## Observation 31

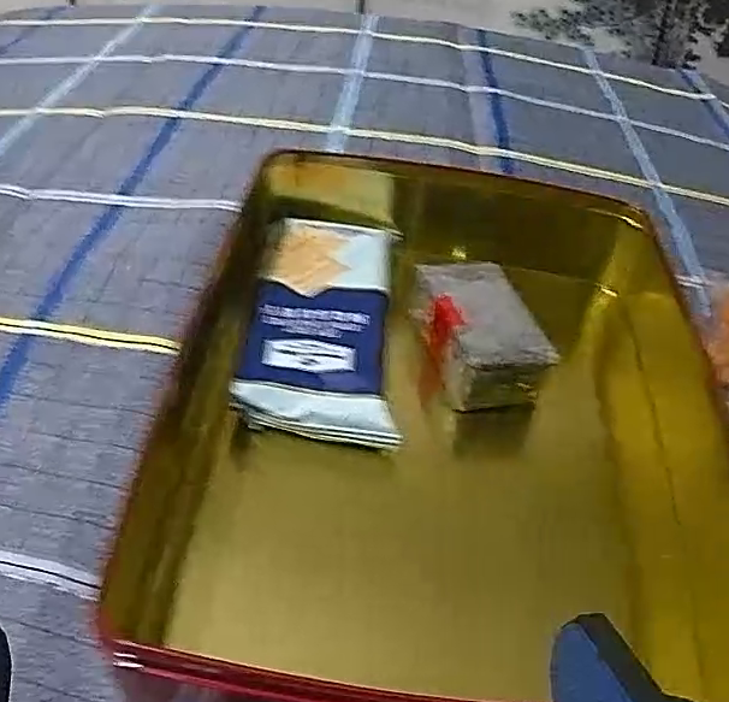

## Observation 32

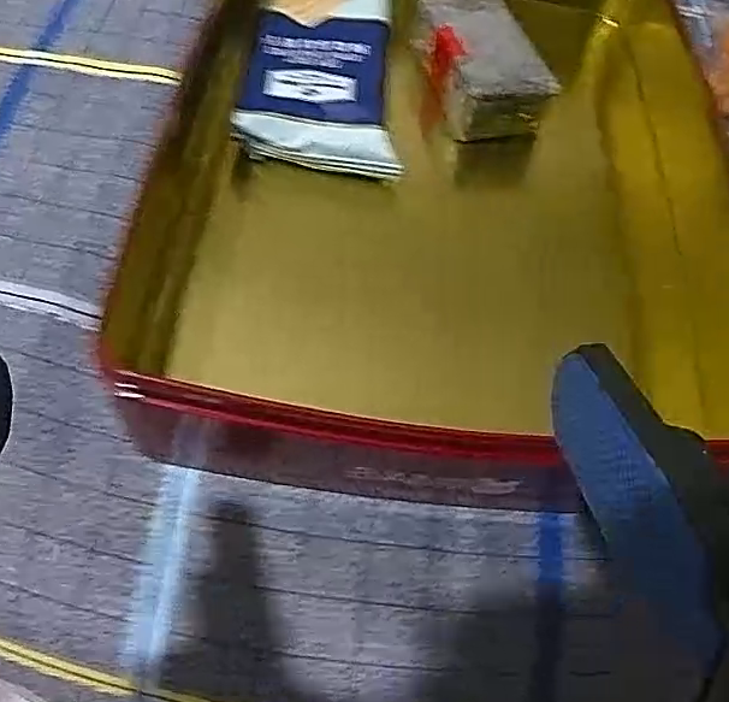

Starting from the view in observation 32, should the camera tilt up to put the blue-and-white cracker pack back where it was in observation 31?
yes
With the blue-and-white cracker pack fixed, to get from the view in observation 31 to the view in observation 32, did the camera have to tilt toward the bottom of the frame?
yes
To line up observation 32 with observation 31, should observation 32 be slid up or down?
down
